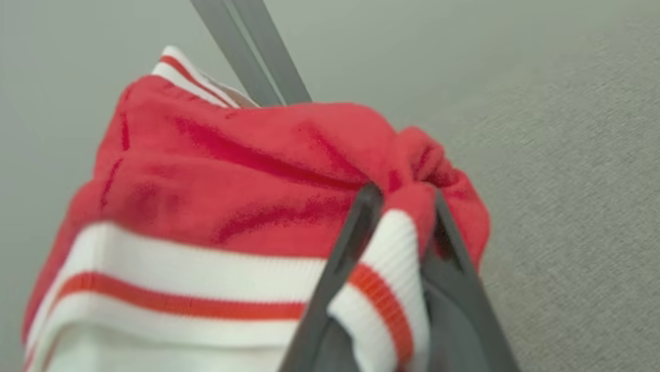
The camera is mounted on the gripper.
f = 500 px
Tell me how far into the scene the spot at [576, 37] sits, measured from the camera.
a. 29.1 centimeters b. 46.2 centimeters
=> b. 46.2 centimeters
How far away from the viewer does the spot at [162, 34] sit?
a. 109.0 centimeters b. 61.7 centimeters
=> b. 61.7 centimeters
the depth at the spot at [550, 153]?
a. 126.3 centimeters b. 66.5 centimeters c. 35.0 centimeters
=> c. 35.0 centimeters
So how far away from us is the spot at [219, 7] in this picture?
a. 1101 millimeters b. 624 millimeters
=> b. 624 millimeters
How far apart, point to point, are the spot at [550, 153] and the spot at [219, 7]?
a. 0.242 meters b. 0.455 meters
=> b. 0.455 meters
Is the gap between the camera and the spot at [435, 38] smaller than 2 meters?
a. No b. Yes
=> b. Yes
